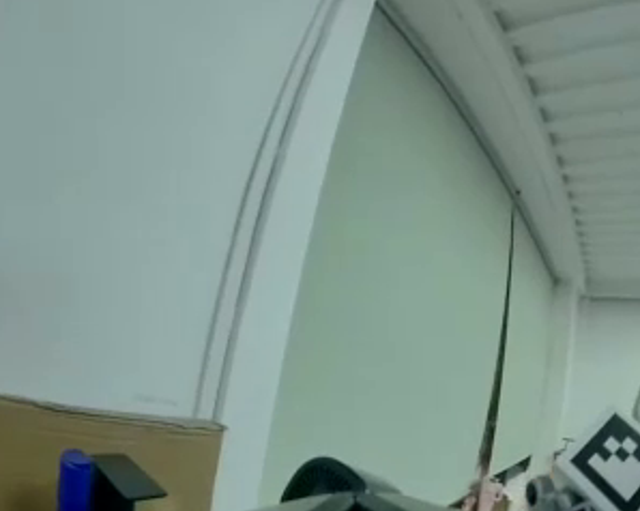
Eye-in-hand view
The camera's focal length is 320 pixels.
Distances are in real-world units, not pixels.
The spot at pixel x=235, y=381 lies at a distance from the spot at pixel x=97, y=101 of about forty-three centimetres.
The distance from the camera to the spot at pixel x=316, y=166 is sixty-one centimetres.
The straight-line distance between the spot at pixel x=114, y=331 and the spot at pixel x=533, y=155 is two hundred thirty-four centimetres.
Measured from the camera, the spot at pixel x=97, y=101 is forty centimetres away.
